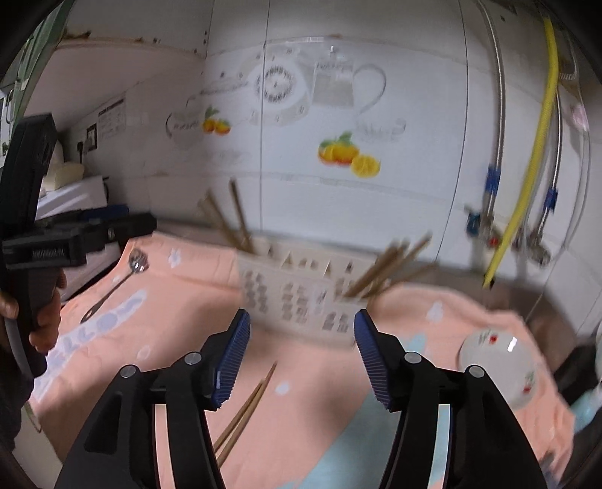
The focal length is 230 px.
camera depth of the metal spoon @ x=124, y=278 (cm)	45.5
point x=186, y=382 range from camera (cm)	6.2
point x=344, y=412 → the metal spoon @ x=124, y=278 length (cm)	55.7
